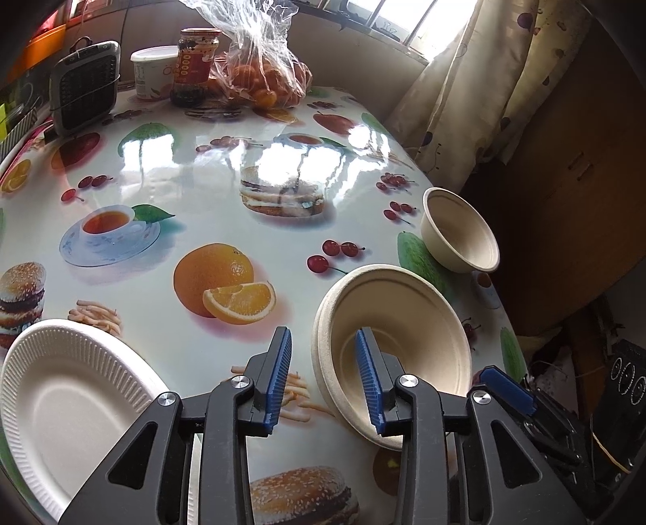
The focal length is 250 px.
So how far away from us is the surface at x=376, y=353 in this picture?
About 97 mm.
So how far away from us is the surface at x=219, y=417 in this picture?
About 60 mm.
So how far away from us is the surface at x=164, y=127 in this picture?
About 247 mm.
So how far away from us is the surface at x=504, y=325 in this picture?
About 285 mm.
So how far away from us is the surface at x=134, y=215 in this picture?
About 175 mm.
